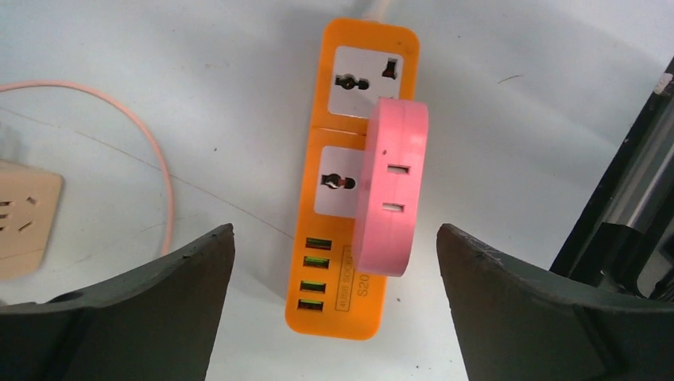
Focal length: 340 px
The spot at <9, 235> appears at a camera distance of 6.6 in.
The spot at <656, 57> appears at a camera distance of 7.9 in.
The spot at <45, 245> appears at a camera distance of 7.5 in.
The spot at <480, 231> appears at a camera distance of 8.0 in.
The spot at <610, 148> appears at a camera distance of 8.0 in.
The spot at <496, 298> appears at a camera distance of 3.7 in.
